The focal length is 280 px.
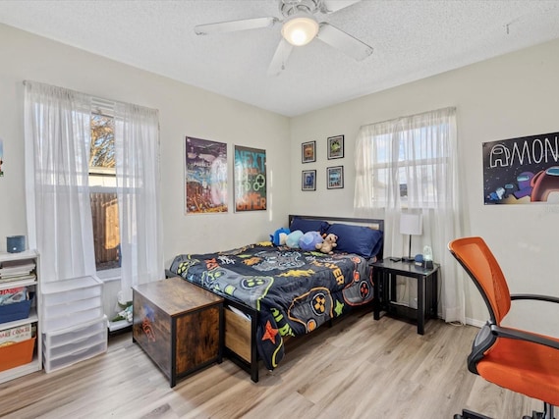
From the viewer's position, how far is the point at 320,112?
4.11 m

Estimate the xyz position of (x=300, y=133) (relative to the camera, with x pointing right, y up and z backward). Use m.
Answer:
(0.32, 1.19, -4.38)

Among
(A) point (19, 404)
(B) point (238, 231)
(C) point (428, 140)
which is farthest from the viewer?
(B) point (238, 231)

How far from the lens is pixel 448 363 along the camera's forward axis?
222 centimetres

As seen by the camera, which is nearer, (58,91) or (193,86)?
(58,91)

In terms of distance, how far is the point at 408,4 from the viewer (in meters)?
1.93

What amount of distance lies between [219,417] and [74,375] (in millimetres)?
1201

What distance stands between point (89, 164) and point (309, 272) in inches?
89.2

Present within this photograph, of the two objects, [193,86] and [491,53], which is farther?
[193,86]

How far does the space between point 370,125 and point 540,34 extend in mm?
1569

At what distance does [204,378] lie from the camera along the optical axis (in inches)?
77.6

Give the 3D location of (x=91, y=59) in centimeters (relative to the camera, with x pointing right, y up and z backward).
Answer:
(-172, 138, -244)

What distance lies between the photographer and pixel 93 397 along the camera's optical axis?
1740mm

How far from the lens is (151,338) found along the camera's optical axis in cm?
213

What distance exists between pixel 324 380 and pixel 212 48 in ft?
9.28

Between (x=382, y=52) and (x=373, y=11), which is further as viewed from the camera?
(x=382, y=52)

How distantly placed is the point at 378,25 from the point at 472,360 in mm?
2277

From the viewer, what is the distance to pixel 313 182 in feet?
13.8

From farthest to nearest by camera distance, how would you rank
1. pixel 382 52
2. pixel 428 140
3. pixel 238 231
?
pixel 238 231
pixel 428 140
pixel 382 52

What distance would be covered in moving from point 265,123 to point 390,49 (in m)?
2.01

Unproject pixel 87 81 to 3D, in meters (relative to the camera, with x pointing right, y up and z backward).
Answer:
(-1.75, 1.16, -2.43)

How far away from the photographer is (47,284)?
7.15ft

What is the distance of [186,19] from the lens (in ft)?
6.60
